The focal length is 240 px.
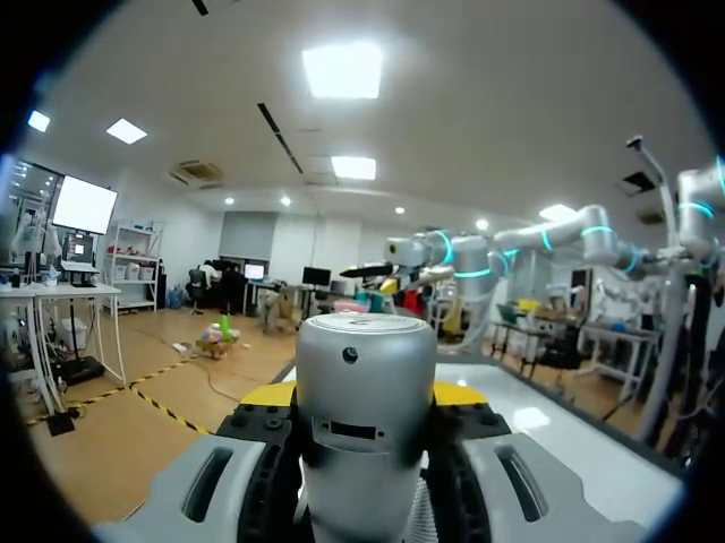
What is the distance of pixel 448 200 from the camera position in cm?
393.1

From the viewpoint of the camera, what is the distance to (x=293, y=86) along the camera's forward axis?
5.119 feet

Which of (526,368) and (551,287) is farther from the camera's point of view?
(551,287)

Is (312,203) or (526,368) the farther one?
(312,203)

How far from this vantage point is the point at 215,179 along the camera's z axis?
11.416 ft

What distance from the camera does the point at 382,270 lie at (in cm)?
61.3

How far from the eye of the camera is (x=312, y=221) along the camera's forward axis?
4.894 meters

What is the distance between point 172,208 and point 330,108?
13.015ft

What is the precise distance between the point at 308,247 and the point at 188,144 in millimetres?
3161

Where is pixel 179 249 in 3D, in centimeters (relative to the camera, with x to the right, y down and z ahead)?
(-393.9, -63.4, 386.3)

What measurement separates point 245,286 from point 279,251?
3.451ft

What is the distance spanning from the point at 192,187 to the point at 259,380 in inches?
167.49

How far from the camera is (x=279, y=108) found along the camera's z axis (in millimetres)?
1857

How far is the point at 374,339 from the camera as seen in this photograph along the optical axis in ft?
0.228

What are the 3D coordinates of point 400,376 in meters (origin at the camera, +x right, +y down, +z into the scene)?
(0.010, 0.030, 0.069)

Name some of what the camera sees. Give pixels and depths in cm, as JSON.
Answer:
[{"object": "inspection probe", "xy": [366, 419], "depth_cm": 6.7}]

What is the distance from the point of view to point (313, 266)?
4.849 m

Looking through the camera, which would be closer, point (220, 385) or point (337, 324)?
point (337, 324)
